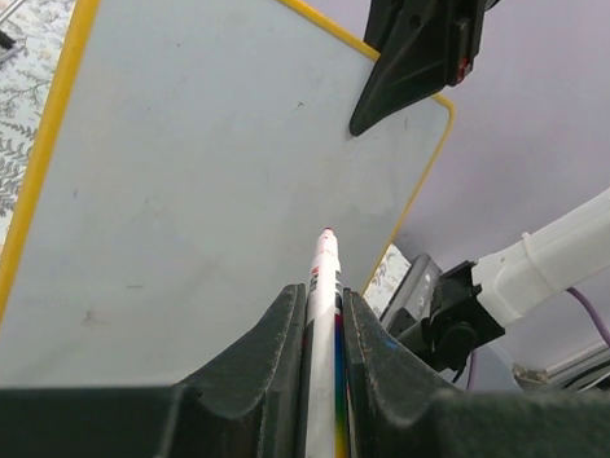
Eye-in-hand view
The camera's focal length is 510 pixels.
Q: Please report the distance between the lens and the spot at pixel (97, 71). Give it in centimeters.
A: 20.6 cm
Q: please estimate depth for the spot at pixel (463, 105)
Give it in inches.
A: 29.7 in
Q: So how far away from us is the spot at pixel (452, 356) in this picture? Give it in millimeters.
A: 529 mm
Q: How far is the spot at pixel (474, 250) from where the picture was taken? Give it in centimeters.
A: 82.2 cm
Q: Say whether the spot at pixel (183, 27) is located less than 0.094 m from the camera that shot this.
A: no
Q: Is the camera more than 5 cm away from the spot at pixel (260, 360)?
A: yes
